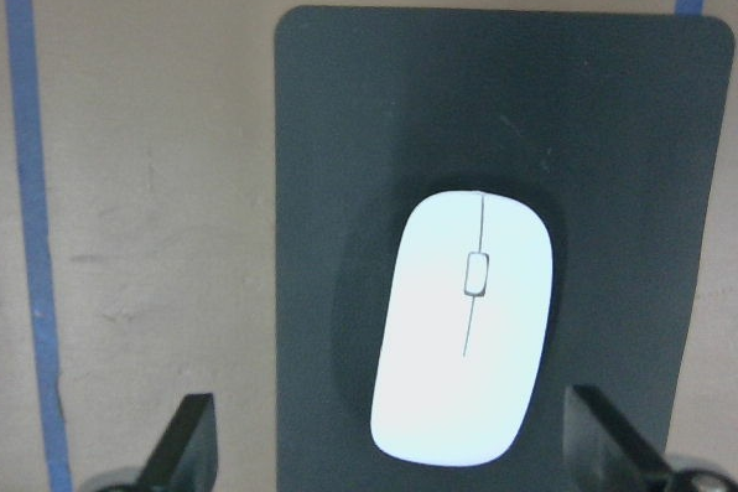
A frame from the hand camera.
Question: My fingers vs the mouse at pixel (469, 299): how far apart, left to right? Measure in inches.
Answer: Right by 1.3 inches.

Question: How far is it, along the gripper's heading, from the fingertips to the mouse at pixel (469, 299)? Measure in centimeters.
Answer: 4.7 centimeters.

